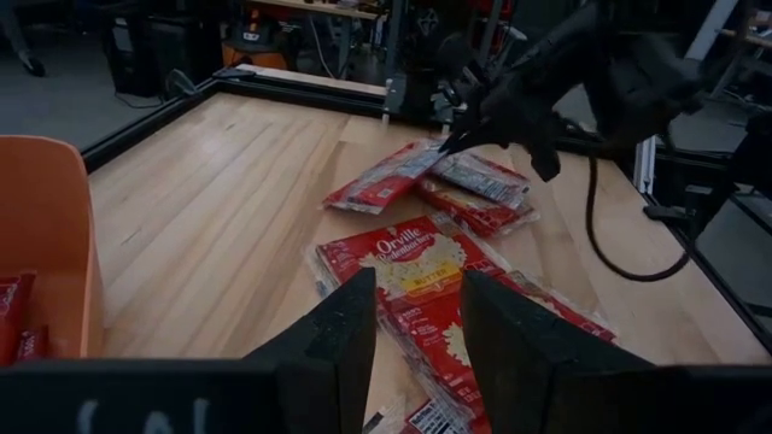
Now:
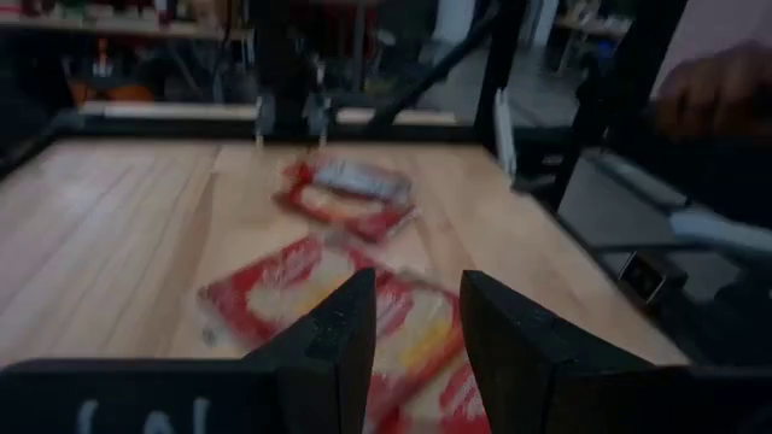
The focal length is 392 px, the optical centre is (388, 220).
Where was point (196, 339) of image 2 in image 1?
[309, 290]
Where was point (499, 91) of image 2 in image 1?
hidden
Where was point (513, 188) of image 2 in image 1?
[645, 213]
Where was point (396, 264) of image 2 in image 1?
[508, 263]
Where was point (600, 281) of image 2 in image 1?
[745, 338]
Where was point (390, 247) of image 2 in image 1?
[503, 245]
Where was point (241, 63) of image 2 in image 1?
[368, 43]
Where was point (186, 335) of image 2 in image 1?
[300, 286]
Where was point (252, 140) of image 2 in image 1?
[379, 117]
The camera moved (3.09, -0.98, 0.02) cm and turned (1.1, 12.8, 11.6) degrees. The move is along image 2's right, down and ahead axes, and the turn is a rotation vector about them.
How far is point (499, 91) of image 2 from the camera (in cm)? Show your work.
Same point in image 1: hidden, so can't triangulate
Estimated depth: about 70.8 cm
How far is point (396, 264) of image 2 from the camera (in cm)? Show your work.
Same point in image 1: (508, 263)
Lens distortion: small
Corrected for the turn = (508, 263) rotated by (-1.1, -12.8, -11.6) degrees = (424, 253)
Disparity in x = 424 - 396 = 28 px
Pixels from centre = 424 - 388 = 36 px
Depth = (focal length * move right - pixels from centre * move ahead) / disparity = (392 * 3.09 - 36 * 0.02) / 28 = (1211.28 - 0.72) / 28 = 1210.56 / 28 = 43.2 cm
